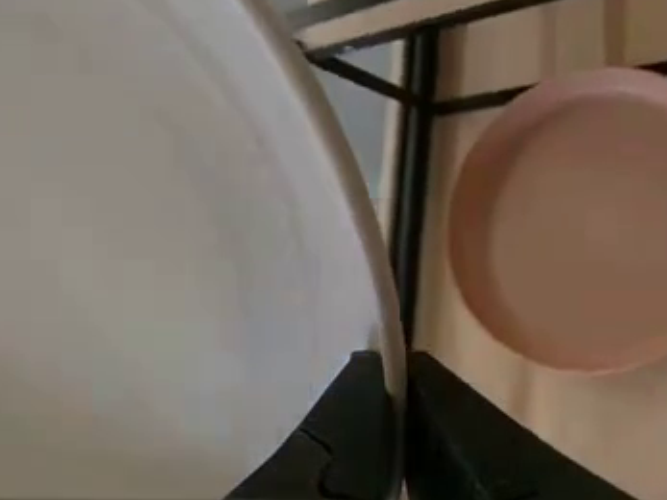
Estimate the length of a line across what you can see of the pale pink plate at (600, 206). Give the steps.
Actual size ≈ 18.4 cm
Edges: (600, 72), (600, 372)
Size in pixels = 372 - 72 = 300 px
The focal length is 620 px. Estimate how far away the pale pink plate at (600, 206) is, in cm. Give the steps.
Depth = focal length · actual size / size in pixels = 620 · 18.4 / 300 = 38.0 cm
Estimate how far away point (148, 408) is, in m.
0.15
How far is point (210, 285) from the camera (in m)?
0.14
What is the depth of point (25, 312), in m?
0.16
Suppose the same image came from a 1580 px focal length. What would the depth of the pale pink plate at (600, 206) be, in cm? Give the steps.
Depth = focal length · actual size / size in pixels = 1580 · 18.4 / 300 = 96.9 cm
